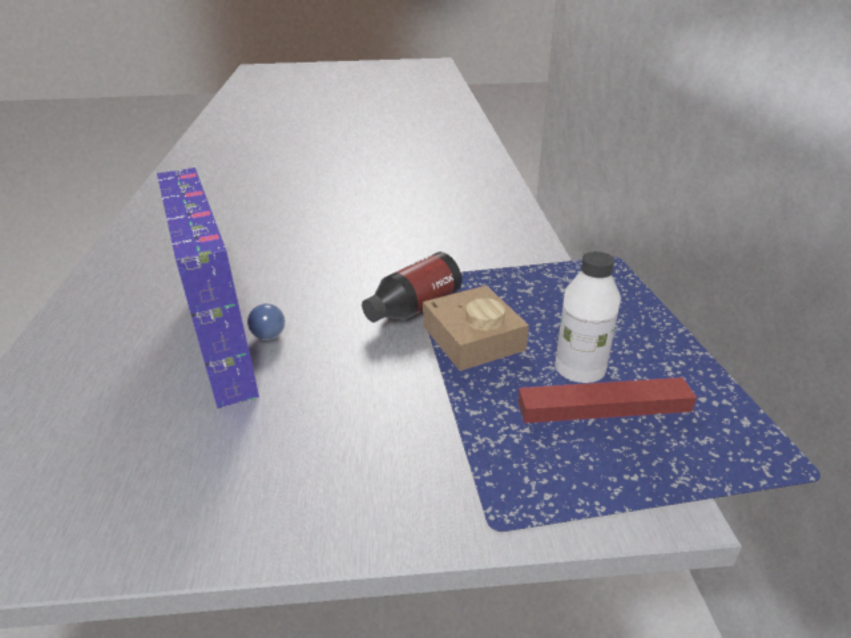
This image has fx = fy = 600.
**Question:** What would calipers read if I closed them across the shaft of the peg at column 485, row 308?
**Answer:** 42 millimeters.

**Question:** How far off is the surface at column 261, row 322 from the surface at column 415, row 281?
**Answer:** 182 millimeters.

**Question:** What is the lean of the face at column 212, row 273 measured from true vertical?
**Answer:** 0°.

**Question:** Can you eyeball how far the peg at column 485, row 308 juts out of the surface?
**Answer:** 15 millimeters.

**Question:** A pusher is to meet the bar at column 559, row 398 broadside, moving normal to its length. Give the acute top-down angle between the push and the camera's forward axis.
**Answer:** 5°.

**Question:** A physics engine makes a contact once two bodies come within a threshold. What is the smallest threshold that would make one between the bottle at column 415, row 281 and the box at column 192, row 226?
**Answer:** 138 millimeters.

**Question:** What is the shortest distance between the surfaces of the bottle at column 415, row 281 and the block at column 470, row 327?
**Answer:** 8 millimeters.

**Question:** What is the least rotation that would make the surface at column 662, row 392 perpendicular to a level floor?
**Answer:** 89°.

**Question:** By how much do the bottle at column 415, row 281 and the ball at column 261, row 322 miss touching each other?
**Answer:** 89 millimeters.

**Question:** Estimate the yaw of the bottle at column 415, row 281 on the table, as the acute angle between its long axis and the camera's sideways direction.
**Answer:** 44°.

